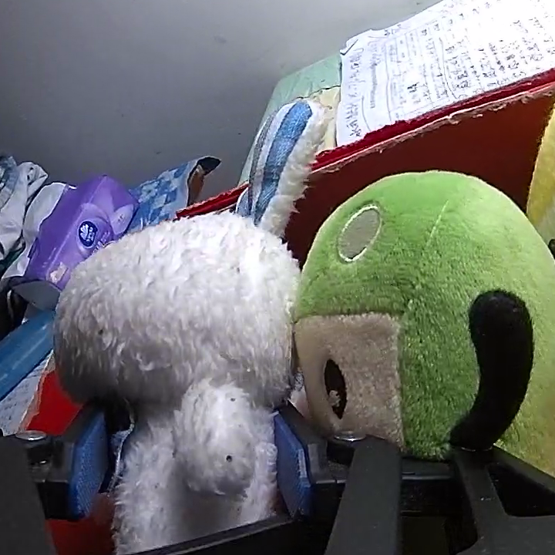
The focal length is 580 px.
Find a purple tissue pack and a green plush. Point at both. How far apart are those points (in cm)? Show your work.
Purple tissue pack: pixel (92, 215), depth: about 62.7 cm
Green plush: pixel (434, 329), depth: about 10.4 cm
Offset in the image plane: about 17.6 cm
Depth offset = 62.7 - 10.4 = 52.3 cm
Distance = sqrt(offset in the image plane^2 + depth offset^2) = sqrt(17.6^2 + 52.3^2) = 55.2 cm
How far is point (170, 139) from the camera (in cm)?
74.8
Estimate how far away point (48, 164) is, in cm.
85.3
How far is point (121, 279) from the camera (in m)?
0.129
